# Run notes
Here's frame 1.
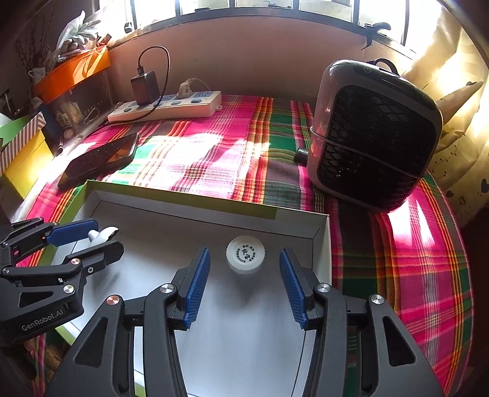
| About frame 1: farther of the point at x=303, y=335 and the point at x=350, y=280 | the point at x=350, y=280 |
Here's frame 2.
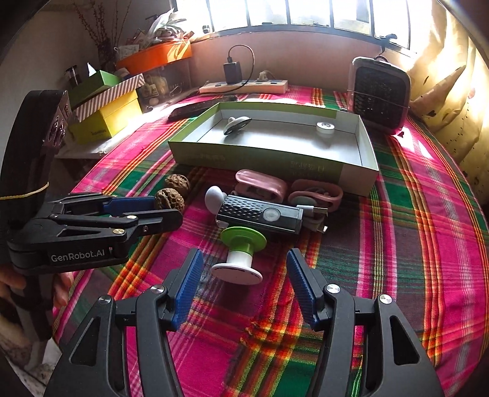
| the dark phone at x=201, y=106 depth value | 37 cm |
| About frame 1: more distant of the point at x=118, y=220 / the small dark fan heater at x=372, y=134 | the point at x=118, y=220 |
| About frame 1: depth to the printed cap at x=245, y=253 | 12 cm |
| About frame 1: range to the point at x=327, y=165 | 15 cm |
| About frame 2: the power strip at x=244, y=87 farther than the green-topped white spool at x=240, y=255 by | 32 cm |
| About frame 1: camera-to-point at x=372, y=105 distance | 10 cm |
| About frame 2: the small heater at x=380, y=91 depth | 20 cm |
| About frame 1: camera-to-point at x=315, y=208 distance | 17 cm |
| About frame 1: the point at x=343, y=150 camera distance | 13 cm |
